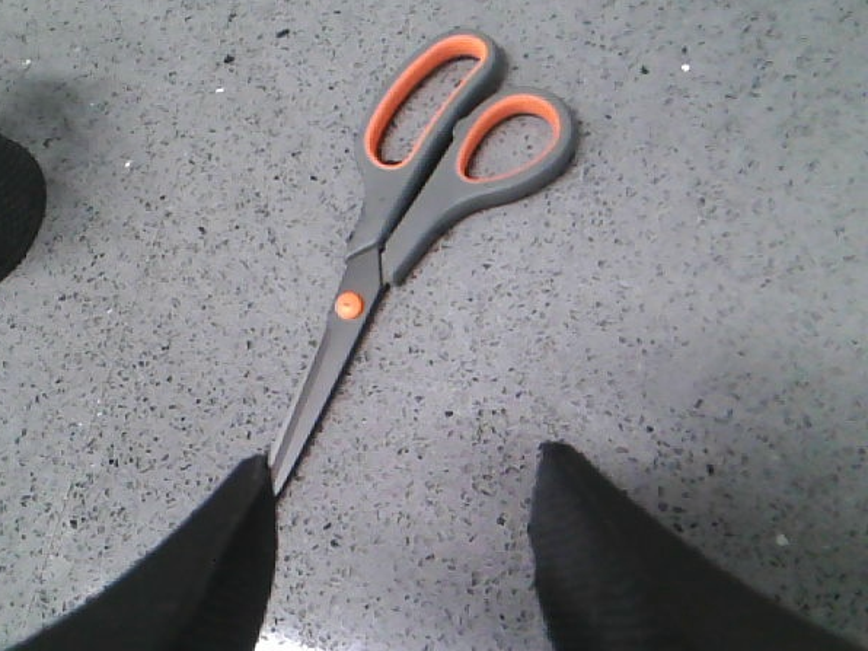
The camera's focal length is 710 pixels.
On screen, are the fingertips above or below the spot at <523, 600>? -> In the picture, the fingertips are above the spot at <523, 600>.
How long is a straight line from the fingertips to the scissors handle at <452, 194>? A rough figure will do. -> About 17 centimetres straight-line.
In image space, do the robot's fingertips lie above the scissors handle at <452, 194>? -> No.
